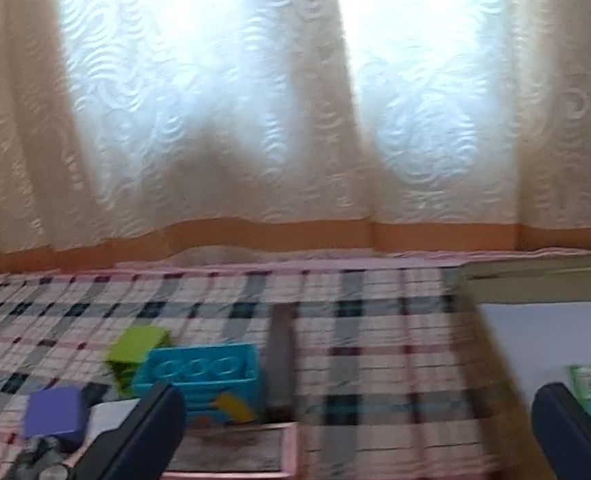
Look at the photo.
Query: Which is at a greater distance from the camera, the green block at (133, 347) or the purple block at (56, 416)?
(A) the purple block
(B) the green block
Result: (B) the green block
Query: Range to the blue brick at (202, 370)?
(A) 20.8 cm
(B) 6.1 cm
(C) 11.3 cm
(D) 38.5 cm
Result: (A) 20.8 cm
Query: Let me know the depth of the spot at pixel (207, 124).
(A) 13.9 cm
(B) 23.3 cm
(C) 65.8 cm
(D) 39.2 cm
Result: (D) 39.2 cm
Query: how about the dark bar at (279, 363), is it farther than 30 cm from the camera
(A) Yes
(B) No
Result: (B) No
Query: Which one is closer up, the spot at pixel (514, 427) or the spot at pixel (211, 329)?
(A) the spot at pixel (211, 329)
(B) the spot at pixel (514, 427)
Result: (B) the spot at pixel (514, 427)
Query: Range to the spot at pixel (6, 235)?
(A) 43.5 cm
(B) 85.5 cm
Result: (A) 43.5 cm
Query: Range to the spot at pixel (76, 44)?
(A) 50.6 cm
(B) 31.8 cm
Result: (B) 31.8 cm
